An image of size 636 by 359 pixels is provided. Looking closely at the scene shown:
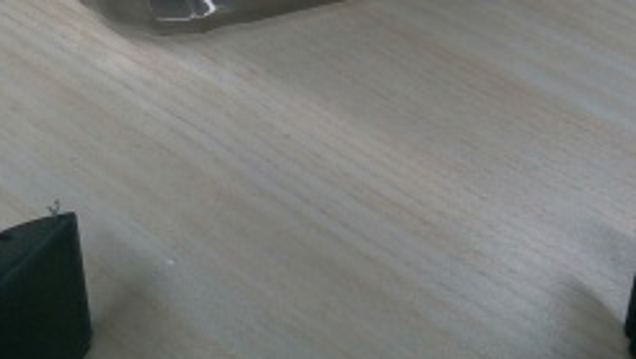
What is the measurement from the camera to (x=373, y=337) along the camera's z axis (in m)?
0.096

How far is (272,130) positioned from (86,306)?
0.166 feet

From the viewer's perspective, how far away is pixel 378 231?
106 millimetres

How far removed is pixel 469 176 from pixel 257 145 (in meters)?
0.043

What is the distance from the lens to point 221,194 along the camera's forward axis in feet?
0.357

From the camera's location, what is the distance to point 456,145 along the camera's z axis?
115 millimetres

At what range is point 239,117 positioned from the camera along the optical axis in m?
0.117

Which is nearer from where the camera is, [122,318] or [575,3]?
[122,318]

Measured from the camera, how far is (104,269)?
0.101m

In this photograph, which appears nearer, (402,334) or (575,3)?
(402,334)

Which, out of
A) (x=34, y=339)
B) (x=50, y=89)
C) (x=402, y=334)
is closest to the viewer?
(x=34, y=339)

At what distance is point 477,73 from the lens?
124 millimetres

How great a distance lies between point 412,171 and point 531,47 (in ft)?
0.142

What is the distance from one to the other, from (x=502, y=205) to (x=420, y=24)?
0.156ft

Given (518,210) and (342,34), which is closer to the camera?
(518,210)

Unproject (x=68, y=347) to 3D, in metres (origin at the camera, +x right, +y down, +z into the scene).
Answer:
(-0.034, 0.023, 0.076)

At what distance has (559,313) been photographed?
0.099 metres

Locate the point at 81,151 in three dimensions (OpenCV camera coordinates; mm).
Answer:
(-48, -6, 113)

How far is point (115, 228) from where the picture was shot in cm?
10.5

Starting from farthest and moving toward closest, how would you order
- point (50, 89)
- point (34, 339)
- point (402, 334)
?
point (50, 89), point (402, 334), point (34, 339)

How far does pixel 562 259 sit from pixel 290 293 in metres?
0.050

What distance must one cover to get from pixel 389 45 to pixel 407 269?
0.173 ft

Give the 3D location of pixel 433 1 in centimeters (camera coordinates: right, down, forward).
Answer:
(2.7, -4.2, 13.4)
